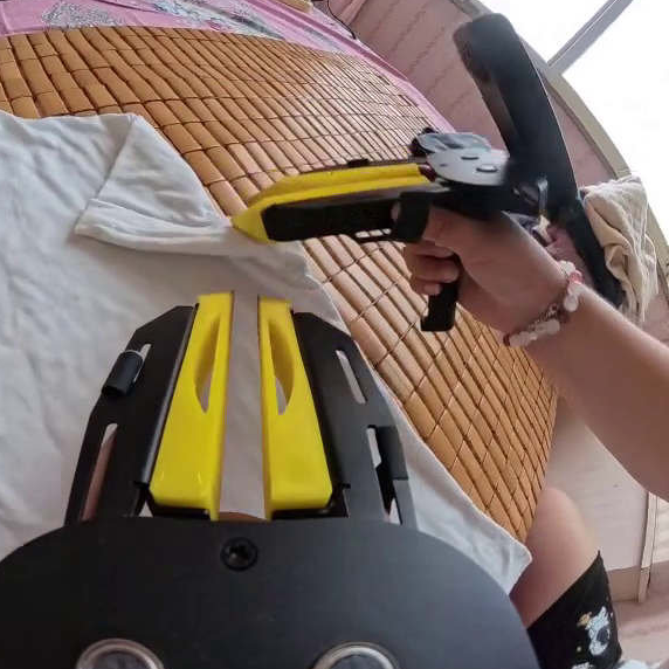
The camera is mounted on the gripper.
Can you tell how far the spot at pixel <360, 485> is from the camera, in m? 0.069m, roughly.
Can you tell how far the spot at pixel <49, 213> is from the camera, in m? 0.136m, roughly.
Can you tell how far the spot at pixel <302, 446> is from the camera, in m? 0.074m, roughly.
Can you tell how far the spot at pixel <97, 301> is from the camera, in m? 0.145m, roughly.
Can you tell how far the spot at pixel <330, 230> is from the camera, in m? 0.155m, roughly.
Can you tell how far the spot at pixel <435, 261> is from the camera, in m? 0.189m, roughly.
